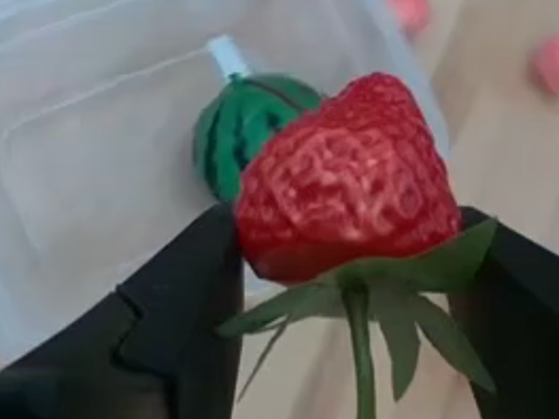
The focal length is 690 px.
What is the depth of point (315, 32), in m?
0.35
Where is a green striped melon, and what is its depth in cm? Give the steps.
Pixel: (260, 103)
Edges: (200, 175), (288, 76)
Apparent span = √((288 − 200)² + (175 − 76)²) = 132 px
Actual span ≈ 5.3 cm
Depth = focal length × actual span / apparent span = 690 × 5.3 / 132 = 27.7 cm
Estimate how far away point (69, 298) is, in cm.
28.6
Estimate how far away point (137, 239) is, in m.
0.30
